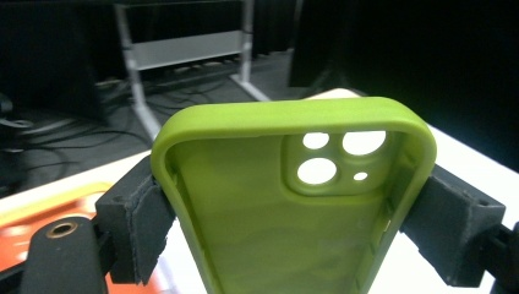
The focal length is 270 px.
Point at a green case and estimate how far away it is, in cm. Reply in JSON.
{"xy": [289, 234], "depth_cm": 10.1}
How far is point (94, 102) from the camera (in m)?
1.215
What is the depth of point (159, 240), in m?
0.081
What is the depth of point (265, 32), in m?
2.289
